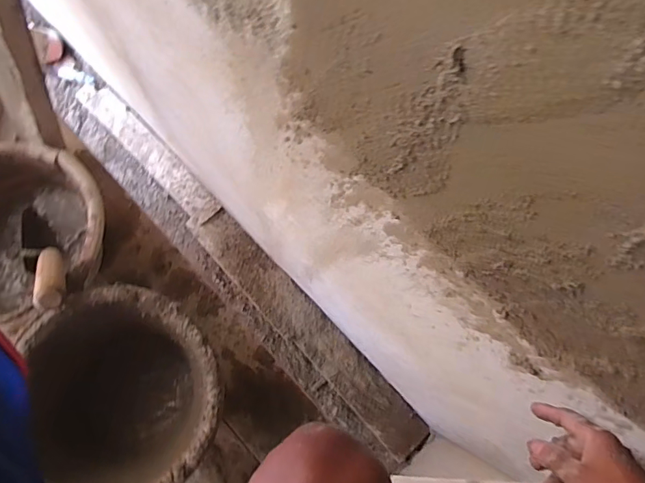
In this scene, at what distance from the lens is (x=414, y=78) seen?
0.49 m

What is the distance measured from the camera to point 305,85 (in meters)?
0.69

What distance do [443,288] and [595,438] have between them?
45.4 centimetres

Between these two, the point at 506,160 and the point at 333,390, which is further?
the point at 333,390

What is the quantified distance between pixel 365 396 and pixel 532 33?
240.0 cm

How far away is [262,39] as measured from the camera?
0.71 metres

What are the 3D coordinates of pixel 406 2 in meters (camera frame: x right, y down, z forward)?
(0.075, -0.221, 0.427)

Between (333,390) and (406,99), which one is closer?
(406,99)

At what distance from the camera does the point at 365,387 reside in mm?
2534

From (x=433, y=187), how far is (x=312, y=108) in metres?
0.24

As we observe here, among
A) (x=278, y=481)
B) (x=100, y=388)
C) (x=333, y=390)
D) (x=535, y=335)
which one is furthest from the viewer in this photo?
(x=333, y=390)

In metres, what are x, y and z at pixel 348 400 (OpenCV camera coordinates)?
(0.136, 0.882, 2.533)

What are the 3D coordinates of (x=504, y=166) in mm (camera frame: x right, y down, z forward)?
(187, -78, 493)

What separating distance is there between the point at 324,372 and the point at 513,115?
7.571 feet

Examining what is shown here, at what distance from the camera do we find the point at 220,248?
8.849 feet

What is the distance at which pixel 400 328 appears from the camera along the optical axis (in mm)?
1422

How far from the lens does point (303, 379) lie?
8.694 ft

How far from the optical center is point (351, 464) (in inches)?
14.06

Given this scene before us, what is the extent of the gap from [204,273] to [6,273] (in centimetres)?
213.1

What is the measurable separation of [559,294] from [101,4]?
1510 mm

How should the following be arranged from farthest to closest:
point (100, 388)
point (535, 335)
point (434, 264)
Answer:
point (434, 264) > point (535, 335) > point (100, 388)

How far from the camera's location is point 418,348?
4.833 feet
